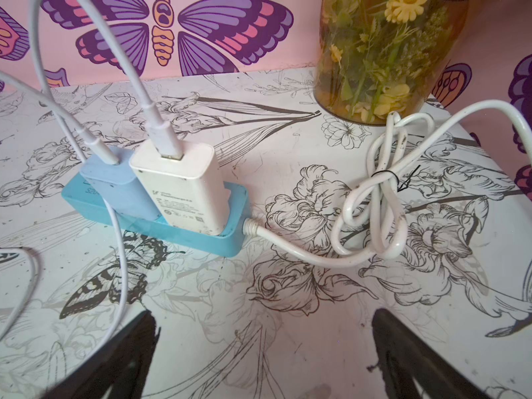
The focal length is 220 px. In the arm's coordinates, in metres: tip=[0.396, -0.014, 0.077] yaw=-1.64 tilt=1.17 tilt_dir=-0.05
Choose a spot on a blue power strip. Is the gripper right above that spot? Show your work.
Blue power strip: at (80, 194)
Spot straight below the gripper: (267, 350)
Offset right in the picture ~ -0.156 m
Offset up in the picture ~ 0.098 m
Picture right, in the arm's axes = (cos(yaw), sin(yaw)) = (cos(-1.64), sin(-1.64)) = (-0.069, -0.998)
Picture up, in the arm's axes = (-sin(yaw), cos(yaw)) = (0.998, -0.069)
Move = offset right * picture right + offset up * picture up = -0.156 * (-0.069, -0.998) + 0.098 * (0.998, -0.069) = (0.109, 0.149) m
New position = tip + move = (0.396, -0.014) + (0.109, 0.149) = (0.505, 0.135) m
Distance to move = sqrt(0.109**2 + 0.149**2) = 0.185 m
Lined up (within 0.02 m)? 0.185 >= 0.02, so no
